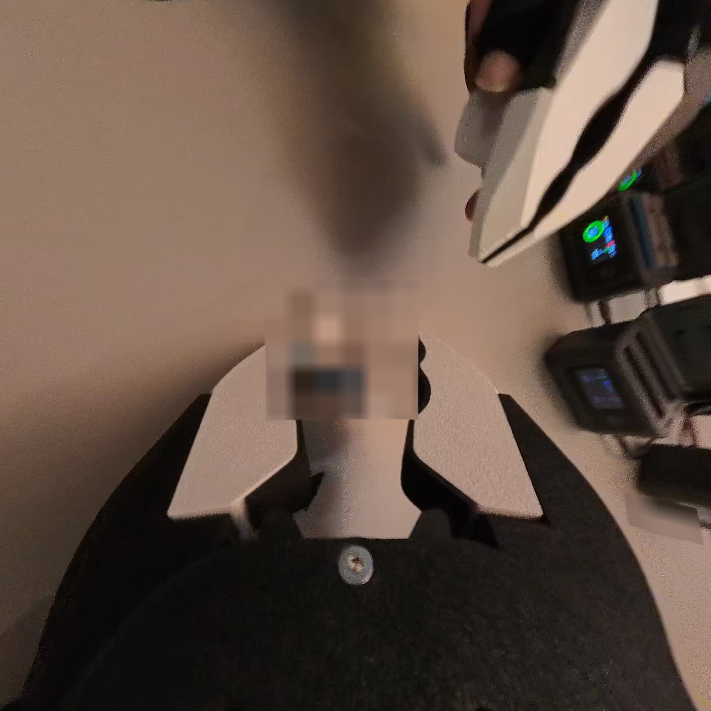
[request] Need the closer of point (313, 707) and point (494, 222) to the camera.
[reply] point (313, 707)
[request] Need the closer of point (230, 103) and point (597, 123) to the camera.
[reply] point (597, 123)
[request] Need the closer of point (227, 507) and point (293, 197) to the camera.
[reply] point (227, 507)
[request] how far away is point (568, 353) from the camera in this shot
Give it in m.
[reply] 0.219 meters
